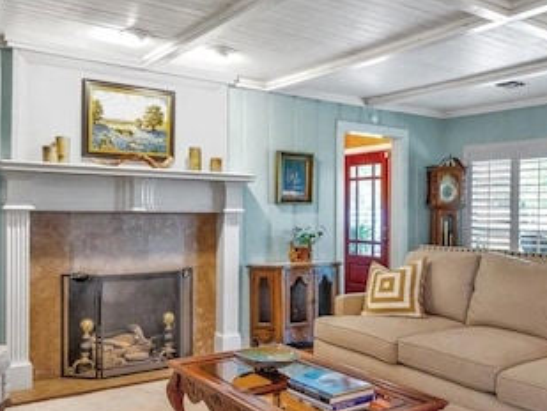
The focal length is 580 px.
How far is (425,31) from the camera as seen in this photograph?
12.0 ft

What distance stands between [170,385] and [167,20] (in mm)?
2146

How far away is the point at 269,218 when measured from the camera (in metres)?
5.22

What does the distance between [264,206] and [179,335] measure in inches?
53.0

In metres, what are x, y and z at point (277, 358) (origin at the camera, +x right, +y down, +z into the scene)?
(0.02, 0.76, 2.82)

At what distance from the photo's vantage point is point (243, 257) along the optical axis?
506 cm

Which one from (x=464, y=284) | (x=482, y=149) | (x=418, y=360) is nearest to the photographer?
(x=418, y=360)

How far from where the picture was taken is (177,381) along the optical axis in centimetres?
301

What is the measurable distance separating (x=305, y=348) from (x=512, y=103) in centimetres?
320

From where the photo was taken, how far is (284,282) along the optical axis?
497cm

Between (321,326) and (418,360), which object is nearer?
(418,360)

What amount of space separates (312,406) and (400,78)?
338 cm

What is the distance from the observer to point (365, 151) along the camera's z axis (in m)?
7.10

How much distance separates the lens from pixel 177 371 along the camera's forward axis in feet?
9.72

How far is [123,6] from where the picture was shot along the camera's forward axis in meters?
3.34

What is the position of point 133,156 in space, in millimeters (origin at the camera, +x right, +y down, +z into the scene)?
(-1072, -371, 4486)

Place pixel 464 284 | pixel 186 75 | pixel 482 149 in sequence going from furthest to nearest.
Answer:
pixel 482 149 > pixel 186 75 > pixel 464 284

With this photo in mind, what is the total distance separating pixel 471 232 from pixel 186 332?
130 inches

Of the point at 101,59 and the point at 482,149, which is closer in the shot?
the point at 101,59

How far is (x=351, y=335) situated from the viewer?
146 inches

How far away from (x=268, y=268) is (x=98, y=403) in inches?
71.5

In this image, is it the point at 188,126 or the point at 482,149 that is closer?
the point at 188,126

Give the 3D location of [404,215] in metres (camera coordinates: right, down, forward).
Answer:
(1.41, 0.11, 6.13)
